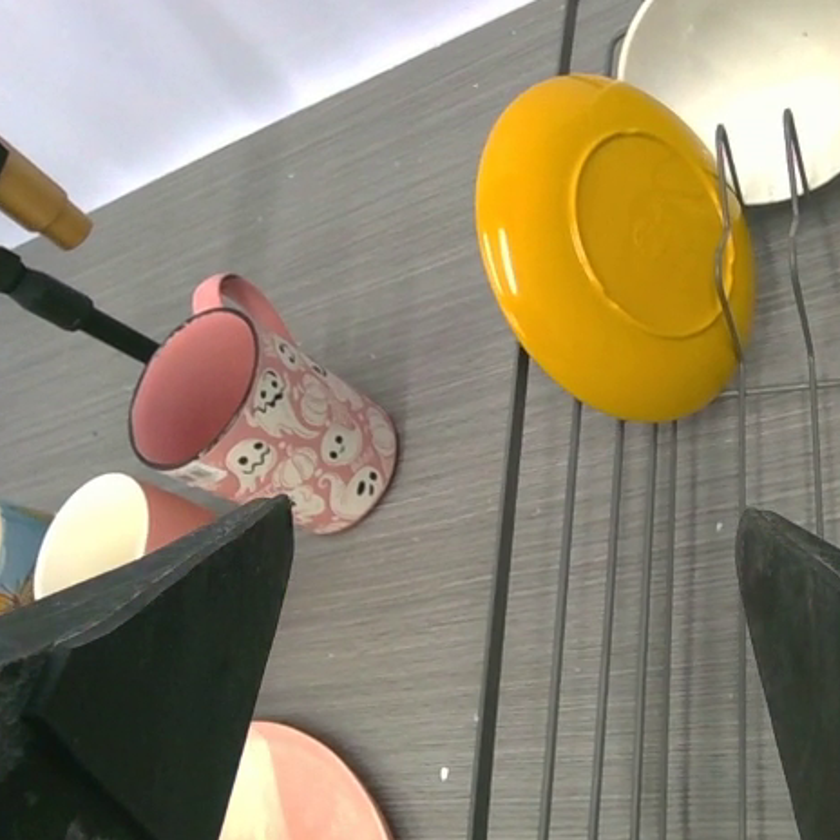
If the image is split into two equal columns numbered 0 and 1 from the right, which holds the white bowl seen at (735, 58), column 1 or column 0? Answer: Column 0
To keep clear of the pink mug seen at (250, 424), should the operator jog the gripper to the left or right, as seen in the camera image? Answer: Right
